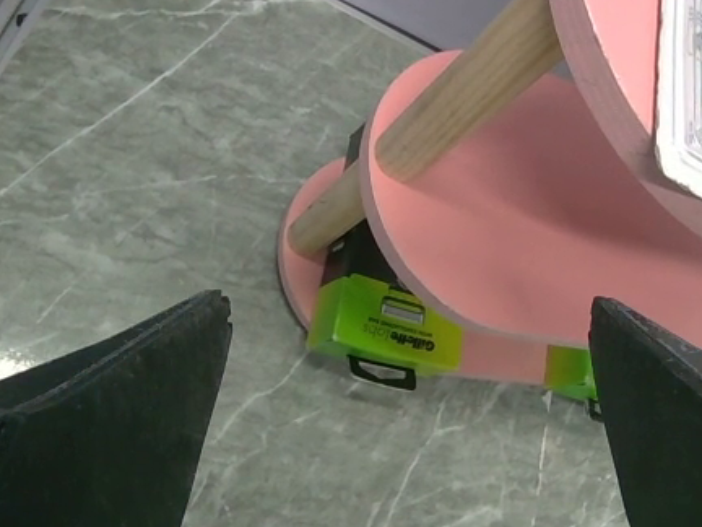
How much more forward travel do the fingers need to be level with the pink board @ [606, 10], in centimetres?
10.2 centimetres.
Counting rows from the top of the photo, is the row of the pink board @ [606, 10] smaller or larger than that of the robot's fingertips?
The row number is smaller for the pink board @ [606, 10].
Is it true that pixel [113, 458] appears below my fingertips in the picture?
Yes.
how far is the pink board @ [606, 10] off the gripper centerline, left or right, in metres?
Roughly 0.060 metres right for the pink board @ [606, 10].
